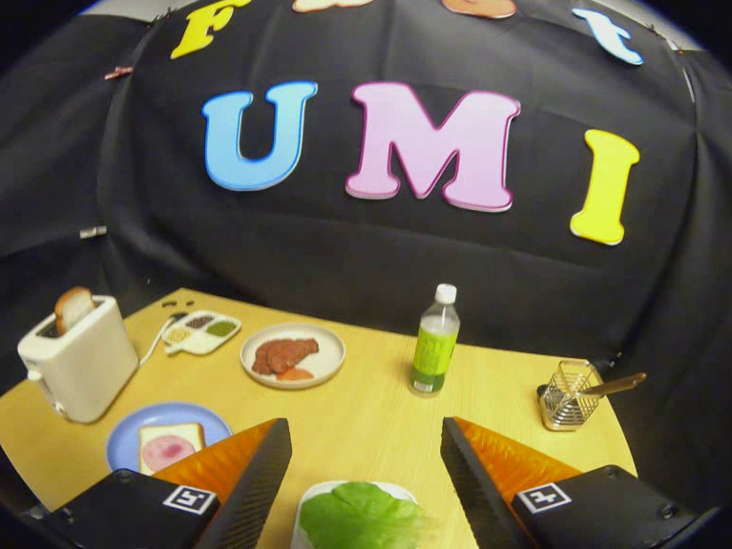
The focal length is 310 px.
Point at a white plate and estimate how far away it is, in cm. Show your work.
Position in the image: (320, 363)
Edges: (240, 356), (344, 356)
Span in the image = 344 - 240 = 104 px
Actual span ~ 20.0 cm
Depth = focal length * actual span / span in the image = 310 * 20.0 / 104 = 59.6 cm
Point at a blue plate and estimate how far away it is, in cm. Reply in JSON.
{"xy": [171, 412], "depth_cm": 36.9}
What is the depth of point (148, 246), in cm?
85.7
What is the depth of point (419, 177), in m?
0.584
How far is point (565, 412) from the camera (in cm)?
39.3
